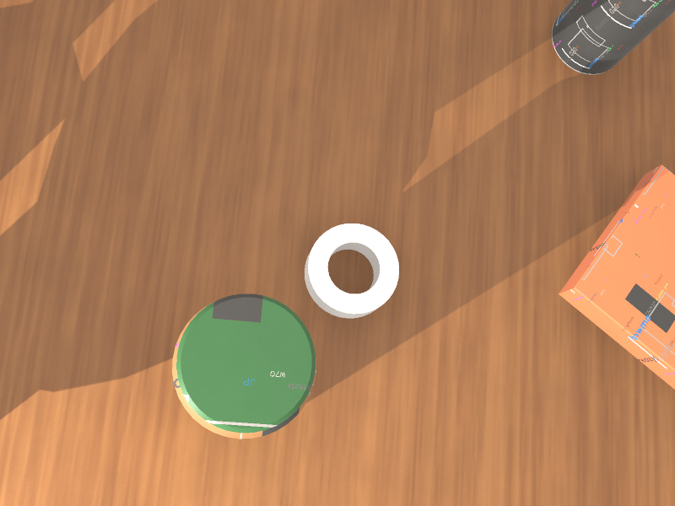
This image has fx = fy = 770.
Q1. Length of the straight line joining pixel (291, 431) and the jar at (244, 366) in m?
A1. around 0.131 m

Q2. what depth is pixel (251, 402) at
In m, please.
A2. around 0.335 m

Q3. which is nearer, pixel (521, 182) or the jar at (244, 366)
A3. the jar at (244, 366)

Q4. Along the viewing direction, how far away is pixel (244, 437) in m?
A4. around 0.350 m

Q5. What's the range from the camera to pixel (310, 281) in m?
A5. around 0.458 m

